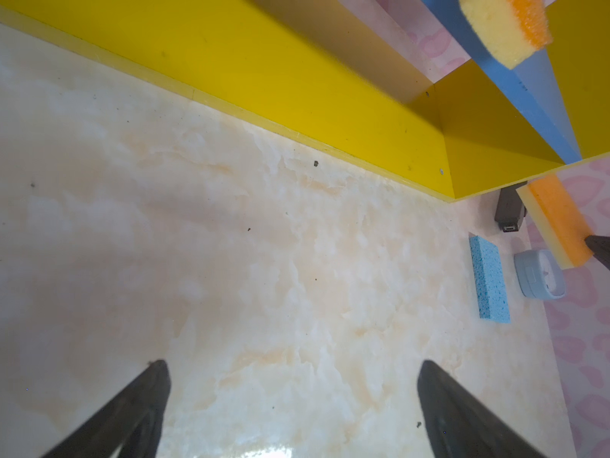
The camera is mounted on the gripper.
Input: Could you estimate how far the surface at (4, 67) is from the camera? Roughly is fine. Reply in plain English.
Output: The distance from the camera to the surface at (4, 67) comes out to 13 cm.
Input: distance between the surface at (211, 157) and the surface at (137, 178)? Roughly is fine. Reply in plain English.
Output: The estimated distance from the surface at (137, 178) to the surface at (211, 157) is 5 cm.
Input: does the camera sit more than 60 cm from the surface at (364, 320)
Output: no
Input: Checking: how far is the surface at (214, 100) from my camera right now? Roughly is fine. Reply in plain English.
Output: The surface at (214, 100) has a depth from the camera of 19 cm.
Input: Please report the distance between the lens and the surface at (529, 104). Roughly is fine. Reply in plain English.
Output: The distance between the lens and the surface at (529, 104) is 21 cm.
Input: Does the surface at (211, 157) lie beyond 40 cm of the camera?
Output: no
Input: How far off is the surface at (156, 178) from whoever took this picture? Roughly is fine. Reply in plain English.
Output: From the look of it, the surface at (156, 178) is 16 cm from the camera.
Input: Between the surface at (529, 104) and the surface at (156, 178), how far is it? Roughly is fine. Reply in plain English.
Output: The estimated distance from the surface at (529, 104) to the surface at (156, 178) is 28 cm.
